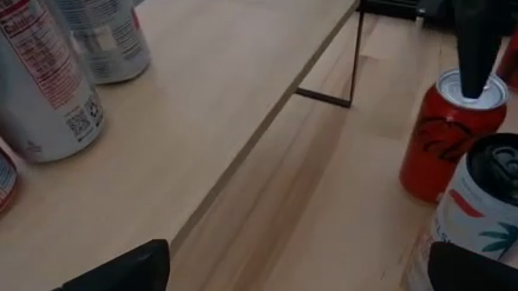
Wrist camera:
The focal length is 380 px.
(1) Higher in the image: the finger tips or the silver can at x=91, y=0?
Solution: the silver can at x=91, y=0
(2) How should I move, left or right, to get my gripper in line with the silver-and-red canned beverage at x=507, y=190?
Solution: right
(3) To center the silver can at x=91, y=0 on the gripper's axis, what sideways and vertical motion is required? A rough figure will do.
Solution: left: 12 cm, up: 9 cm
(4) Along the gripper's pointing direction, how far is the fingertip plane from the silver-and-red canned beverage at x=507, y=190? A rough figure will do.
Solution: 10 cm
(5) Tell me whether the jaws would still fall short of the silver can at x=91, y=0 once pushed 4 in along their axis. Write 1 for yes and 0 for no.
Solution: 1
